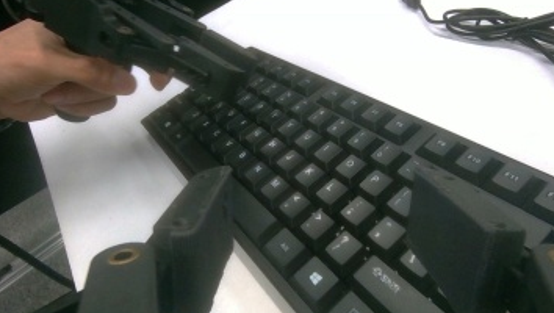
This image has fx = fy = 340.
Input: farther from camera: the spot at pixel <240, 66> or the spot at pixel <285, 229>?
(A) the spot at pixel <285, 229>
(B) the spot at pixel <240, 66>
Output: (B)
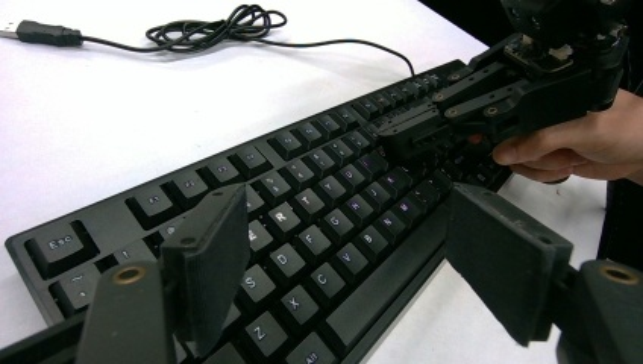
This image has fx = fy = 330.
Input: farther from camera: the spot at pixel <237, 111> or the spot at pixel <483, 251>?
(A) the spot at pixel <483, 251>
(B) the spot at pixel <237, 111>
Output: (B)
